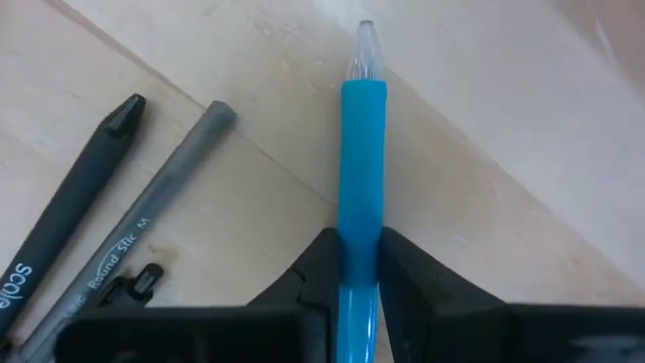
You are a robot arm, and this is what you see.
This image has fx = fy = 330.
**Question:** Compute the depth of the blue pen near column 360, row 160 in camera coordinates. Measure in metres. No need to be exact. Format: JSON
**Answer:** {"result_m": 0.09}

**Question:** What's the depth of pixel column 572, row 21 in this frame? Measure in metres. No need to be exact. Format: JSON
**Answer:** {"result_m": 0.10}

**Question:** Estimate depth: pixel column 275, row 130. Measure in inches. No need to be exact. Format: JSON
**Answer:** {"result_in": 4}

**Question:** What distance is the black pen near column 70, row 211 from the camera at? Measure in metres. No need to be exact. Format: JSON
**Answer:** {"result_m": 0.09}

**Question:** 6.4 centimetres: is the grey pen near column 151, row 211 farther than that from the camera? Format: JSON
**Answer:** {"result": true}

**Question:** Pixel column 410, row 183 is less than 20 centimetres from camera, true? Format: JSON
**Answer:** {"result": true}

